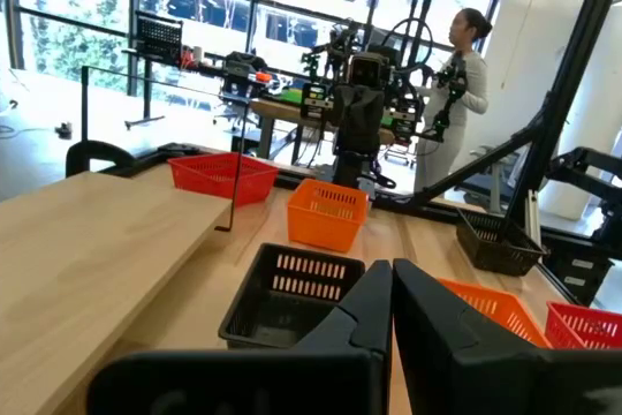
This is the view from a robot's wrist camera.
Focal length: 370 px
Query: Tell the distance of the fingers tips to the orange basket at pixel (312, 224).
Result: ~427 mm
